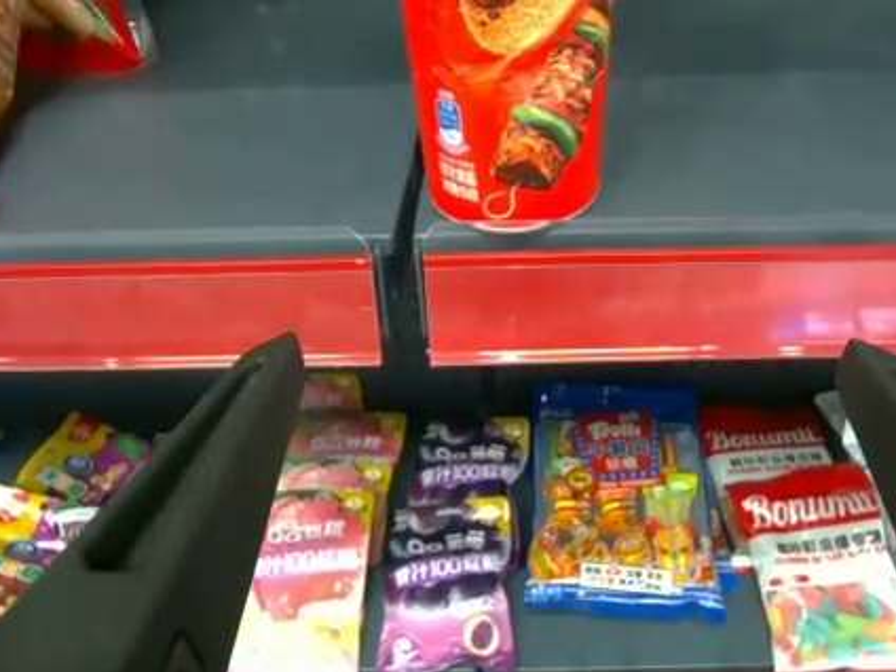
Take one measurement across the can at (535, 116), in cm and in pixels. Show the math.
Physical size ~ 5.9 cm
Edges: (419, 116), (601, 116)
Apparent size = 601 - 419 = 182 px
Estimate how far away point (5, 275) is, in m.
0.245
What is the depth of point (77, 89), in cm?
33.8
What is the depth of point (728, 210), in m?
0.241
